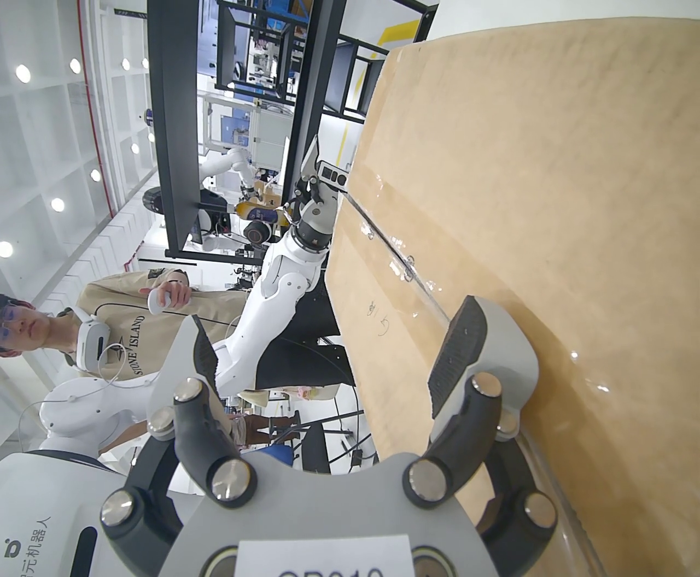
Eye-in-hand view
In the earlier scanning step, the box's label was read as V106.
Operator: Straight-line distance, the spot at pixel (x=543, y=318) to the cardboard at (x=518, y=190)?
Robot: Just about 1.9 inches.
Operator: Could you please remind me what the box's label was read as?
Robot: V106
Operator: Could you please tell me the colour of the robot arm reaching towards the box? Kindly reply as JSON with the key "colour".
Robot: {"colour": "white"}
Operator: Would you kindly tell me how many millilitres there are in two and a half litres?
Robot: There are 2,500 millilitres in two and a half litres.
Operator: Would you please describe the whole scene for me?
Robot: The view is turned sideways and shows a gripper in front of a big piece of cardboard, with a robot arm reaching towards it from the other side. A person stands behind the arm with a device hanging around their neck. The background is a bright indoor workspace with black frames, other equipment and ceiling lights.
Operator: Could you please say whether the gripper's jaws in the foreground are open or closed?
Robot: They are open.
